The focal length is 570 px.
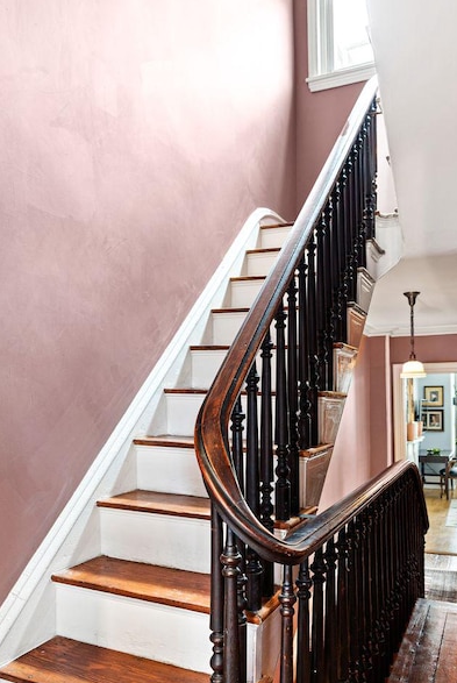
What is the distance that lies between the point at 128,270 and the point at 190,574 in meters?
1.32

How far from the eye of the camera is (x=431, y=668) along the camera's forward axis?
2356 mm

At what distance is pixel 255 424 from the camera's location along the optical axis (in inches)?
67.2

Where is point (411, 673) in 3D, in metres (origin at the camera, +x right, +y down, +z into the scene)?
(0.77, 1.40, 2.32)

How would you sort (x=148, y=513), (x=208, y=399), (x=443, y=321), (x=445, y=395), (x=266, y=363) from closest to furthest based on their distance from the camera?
(x=208, y=399) < (x=266, y=363) < (x=148, y=513) < (x=443, y=321) < (x=445, y=395)

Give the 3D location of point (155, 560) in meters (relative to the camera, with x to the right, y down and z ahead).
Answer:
(-0.27, 0.82, 2.08)

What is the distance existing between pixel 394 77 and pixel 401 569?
2108 millimetres

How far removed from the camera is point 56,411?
6.79 ft

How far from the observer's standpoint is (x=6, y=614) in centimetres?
176

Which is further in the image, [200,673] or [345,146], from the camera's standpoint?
[345,146]

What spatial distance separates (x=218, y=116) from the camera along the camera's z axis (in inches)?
137

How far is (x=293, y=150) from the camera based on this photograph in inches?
185

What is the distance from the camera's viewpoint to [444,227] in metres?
3.20

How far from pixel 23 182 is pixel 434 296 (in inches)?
145

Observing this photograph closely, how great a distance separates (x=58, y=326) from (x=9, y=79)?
2.75 feet

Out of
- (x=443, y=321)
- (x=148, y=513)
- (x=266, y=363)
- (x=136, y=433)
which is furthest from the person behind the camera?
(x=443, y=321)

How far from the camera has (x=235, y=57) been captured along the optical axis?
3.74 metres

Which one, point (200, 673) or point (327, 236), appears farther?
point (327, 236)

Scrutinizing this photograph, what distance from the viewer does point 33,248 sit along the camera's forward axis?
2032mm

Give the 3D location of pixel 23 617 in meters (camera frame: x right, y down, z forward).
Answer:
(-0.67, 0.91, 1.81)

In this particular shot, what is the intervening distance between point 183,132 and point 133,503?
196cm

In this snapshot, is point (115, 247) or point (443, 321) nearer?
point (115, 247)

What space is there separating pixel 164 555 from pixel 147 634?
12.7 inches
